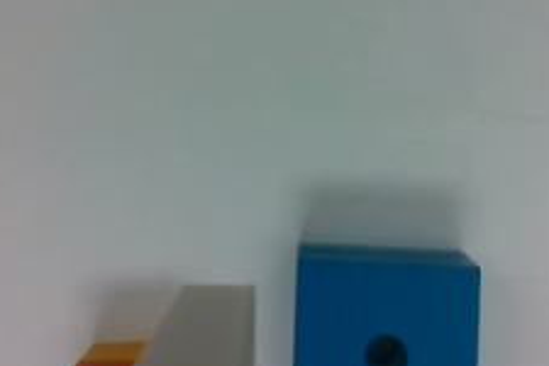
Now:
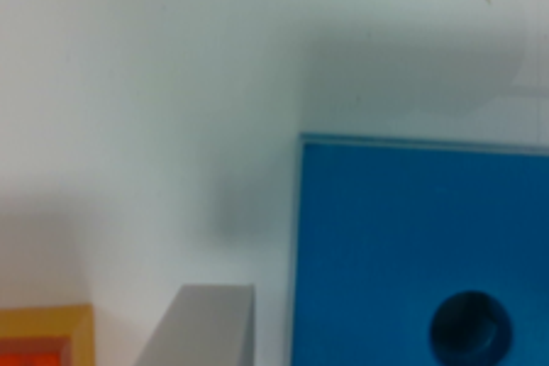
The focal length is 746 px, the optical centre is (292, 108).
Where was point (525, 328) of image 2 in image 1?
[413, 354]
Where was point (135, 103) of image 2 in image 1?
[209, 227]
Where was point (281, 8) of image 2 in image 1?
[289, 174]
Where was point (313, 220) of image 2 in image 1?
[303, 298]
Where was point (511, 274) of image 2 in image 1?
[405, 326]
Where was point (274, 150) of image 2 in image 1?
[286, 252]
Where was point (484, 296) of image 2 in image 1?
[394, 337]
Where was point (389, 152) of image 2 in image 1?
[341, 262]
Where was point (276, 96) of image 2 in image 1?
[287, 222]
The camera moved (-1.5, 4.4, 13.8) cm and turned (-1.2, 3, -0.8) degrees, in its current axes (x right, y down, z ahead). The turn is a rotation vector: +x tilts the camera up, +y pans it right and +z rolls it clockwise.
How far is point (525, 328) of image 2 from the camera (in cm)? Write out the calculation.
In image 1: (413, 354)
Lens distortion: small
Without the rotation = (413, 354) rotated by (1.2, -3, 0.8) degrees = (369, 337)
Disparity in x = 369 - 525 = -156 px
Pixels from centre = 369 - 292 = 77 px
Depth = (focal length * move right - pixels from centre * move ahead) / disparity = (746 * (-1.5) - 77 * 13.8) / (-156) = (-1119 - 1062.6) / (-156) = -2181.6 / (-156) = 14.0 cm
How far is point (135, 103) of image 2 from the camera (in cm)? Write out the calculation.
In image 1: (209, 227)
Lens distortion: small
Without the rotation = (209, 227) rotated by (1.2, -3, 0.8) degrees = (168, 210)
Disparity in y = 210 - 103 = 107 px
Pixels from centre = 210 - 108 = 102 px
Depth = (focal length * move down - pixels from centre * move ahead) / disparity = (746 * 4.4 - 102 * 13.8) / 107 = (3282.4 - 1407.6) / 107 = 1874.8 / 107 = 17.5 cm
